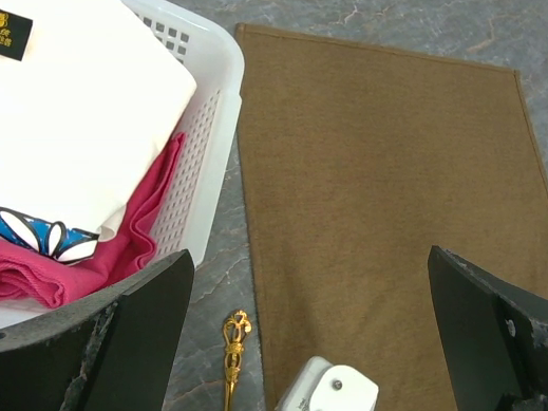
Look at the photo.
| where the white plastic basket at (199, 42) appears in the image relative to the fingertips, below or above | above |
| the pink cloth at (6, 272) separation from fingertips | 22.5 cm |
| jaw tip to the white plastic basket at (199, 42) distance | 27.7 cm |
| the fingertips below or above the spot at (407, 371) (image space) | above |
